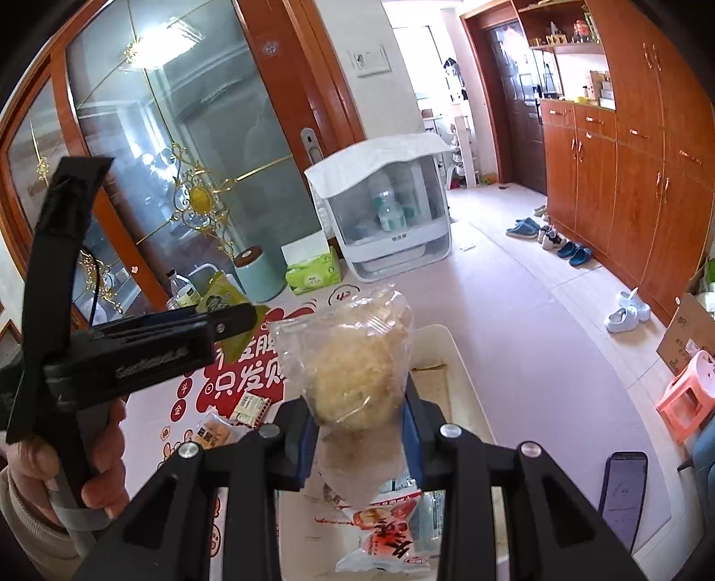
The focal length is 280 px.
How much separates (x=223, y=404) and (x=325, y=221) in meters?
0.492

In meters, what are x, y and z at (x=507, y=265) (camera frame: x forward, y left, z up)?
(0.541, -0.333, 0.094)

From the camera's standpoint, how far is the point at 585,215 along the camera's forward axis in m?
1.302

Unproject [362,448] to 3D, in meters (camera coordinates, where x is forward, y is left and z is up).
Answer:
(0.105, -0.002, -0.060)

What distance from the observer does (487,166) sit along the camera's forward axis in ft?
8.728

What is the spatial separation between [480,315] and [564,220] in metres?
1.838

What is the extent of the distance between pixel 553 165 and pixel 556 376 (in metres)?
1.911

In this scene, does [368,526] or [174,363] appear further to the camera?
[368,526]

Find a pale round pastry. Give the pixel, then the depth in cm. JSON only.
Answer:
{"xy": [357, 357], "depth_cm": 10.0}

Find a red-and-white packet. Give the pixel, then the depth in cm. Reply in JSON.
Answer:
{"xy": [384, 532], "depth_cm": 19.5}

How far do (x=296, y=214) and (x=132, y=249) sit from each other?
577mm

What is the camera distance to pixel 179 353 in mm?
94

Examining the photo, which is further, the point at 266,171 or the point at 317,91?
the point at 266,171

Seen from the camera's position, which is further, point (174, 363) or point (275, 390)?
point (275, 390)

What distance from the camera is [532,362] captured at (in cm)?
36.0

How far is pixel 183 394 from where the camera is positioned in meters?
0.544

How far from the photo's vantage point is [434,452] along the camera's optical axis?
72 mm

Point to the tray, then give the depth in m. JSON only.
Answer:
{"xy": [447, 344], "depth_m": 0.371}

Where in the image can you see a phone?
[623, 500]

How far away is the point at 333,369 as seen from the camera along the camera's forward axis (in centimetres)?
10.1

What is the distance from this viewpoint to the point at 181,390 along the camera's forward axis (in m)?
0.556
